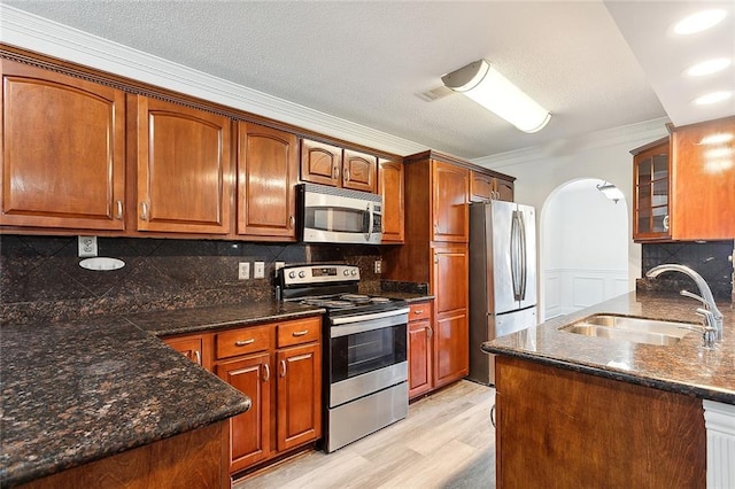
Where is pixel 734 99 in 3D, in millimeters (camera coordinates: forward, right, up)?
(1848, 1856, 735)

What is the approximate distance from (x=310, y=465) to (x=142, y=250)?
5.42ft

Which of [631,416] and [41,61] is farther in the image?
[41,61]

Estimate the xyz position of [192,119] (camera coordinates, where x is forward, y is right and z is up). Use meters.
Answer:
(2.14, -1.03, 0.73)

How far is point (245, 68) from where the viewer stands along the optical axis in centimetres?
231

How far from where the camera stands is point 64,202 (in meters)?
1.74

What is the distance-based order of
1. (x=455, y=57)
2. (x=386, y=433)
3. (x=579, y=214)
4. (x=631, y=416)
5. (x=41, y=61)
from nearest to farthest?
(x=631, y=416), (x=41, y=61), (x=455, y=57), (x=386, y=433), (x=579, y=214)

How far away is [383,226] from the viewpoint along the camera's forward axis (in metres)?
3.20

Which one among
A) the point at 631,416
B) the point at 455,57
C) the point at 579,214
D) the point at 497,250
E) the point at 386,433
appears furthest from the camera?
the point at 579,214

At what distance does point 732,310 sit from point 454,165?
2159 mm

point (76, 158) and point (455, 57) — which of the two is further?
point (455, 57)

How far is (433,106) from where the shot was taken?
2.89 meters

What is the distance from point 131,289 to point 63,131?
910 millimetres

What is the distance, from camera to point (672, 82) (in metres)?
1.67

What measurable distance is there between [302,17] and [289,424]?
7.35 ft

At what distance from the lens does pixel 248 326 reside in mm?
2029

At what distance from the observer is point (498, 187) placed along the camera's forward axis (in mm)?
4008

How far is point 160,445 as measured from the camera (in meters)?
0.79

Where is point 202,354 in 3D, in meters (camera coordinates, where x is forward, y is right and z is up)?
(1.87, -0.84, -0.56)

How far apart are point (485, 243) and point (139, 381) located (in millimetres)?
3009

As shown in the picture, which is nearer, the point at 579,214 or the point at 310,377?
the point at 310,377

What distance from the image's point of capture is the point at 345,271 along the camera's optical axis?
3.19 m

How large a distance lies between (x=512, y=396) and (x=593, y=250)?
587 centimetres
